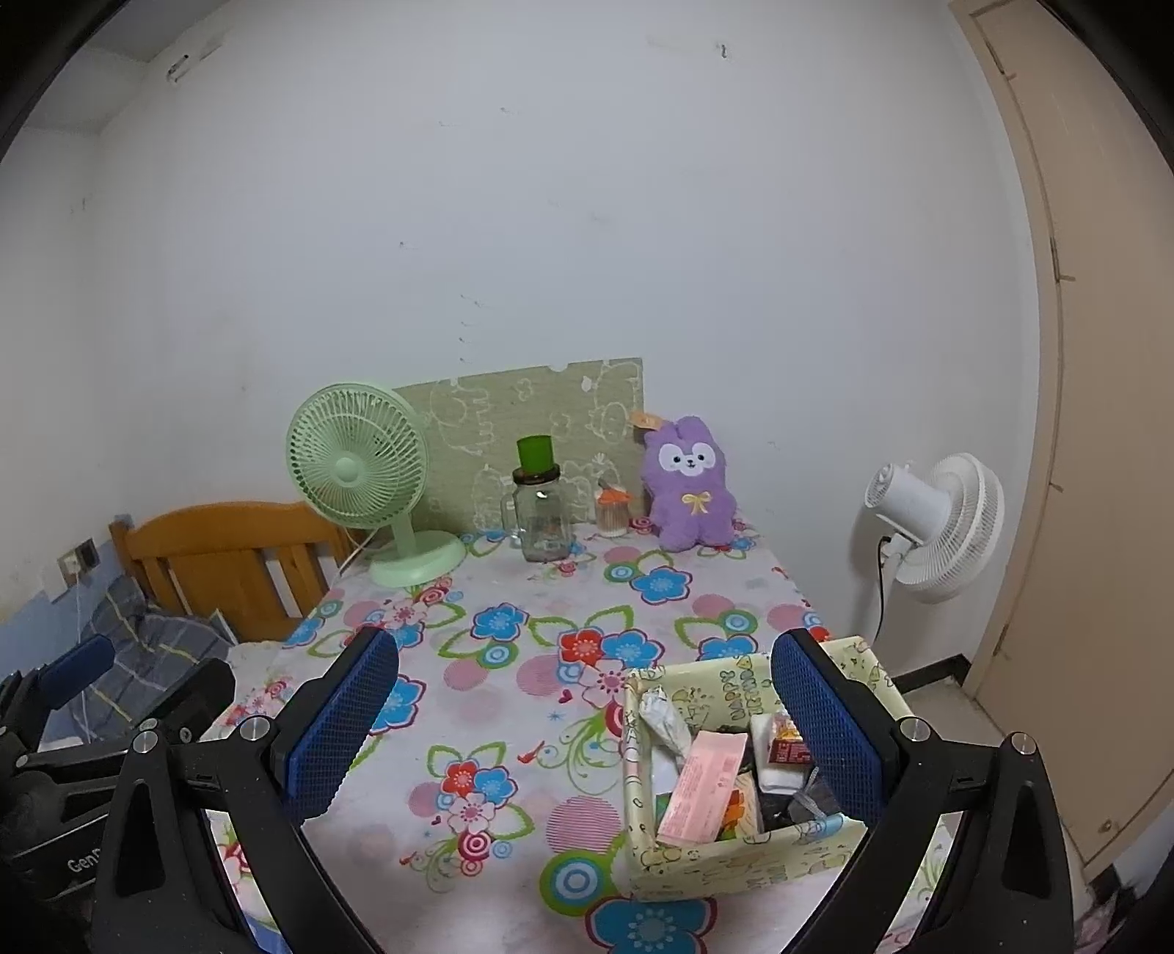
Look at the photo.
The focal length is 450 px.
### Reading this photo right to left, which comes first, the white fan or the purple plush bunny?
the white fan

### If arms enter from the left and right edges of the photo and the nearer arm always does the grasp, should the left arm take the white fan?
no

